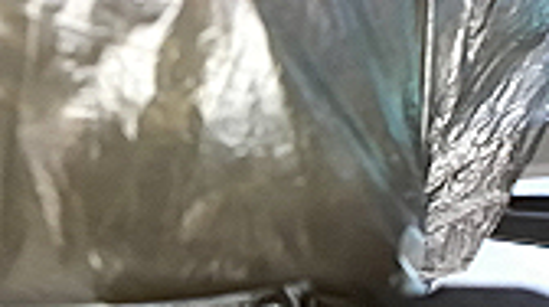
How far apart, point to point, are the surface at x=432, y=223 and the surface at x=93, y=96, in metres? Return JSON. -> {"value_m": 0.157}
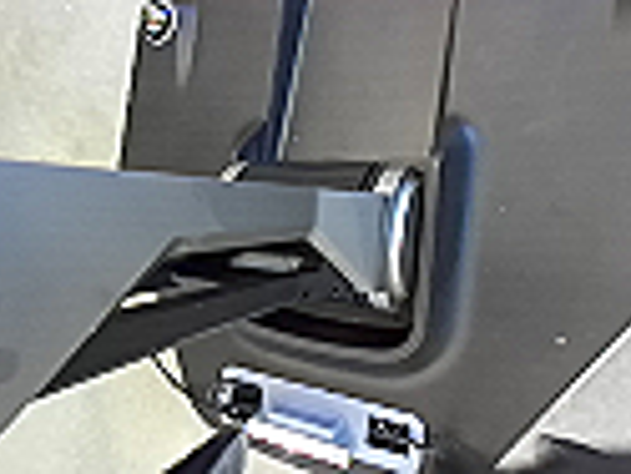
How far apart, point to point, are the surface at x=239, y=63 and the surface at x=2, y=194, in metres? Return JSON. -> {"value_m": 0.442}
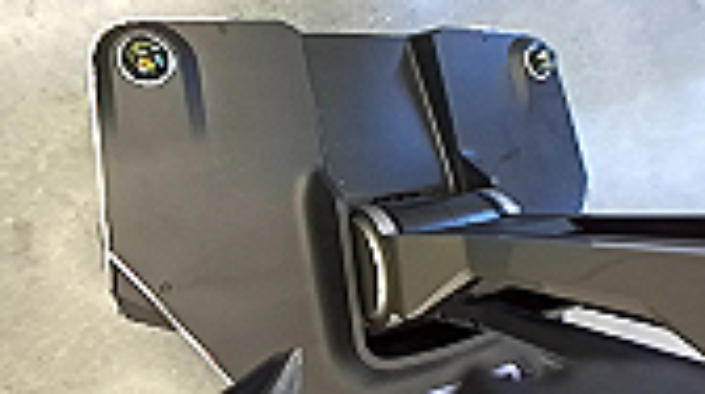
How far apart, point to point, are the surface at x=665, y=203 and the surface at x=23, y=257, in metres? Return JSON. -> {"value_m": 1.558}
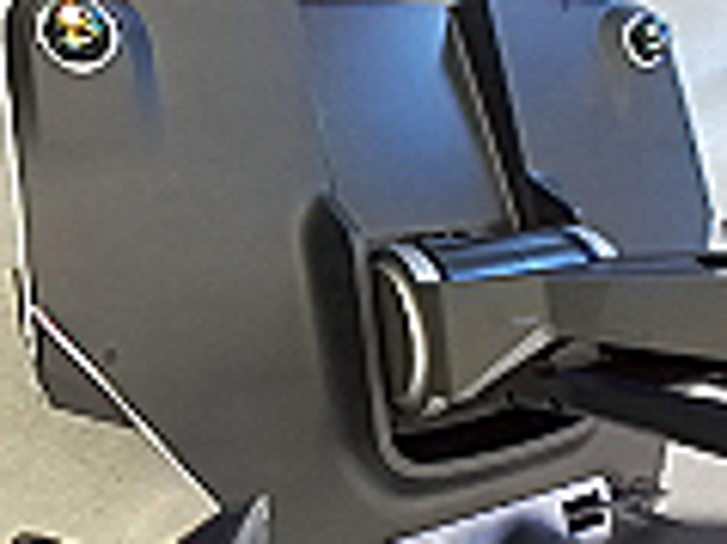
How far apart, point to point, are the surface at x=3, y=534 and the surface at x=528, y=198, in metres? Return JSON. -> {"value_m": 0.676}
